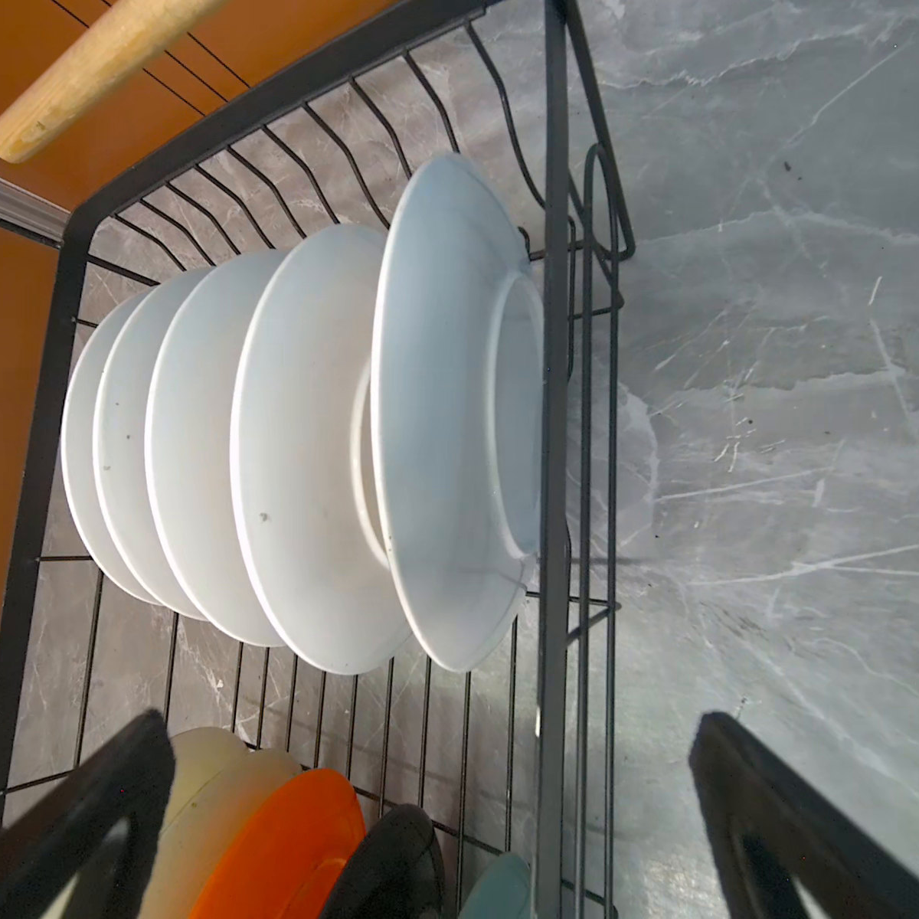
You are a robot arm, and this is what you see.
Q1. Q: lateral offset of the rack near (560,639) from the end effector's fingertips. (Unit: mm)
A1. My estimate is 32 mm right.

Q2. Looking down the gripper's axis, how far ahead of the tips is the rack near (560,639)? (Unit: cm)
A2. The rack near (560,639): 3 cm.

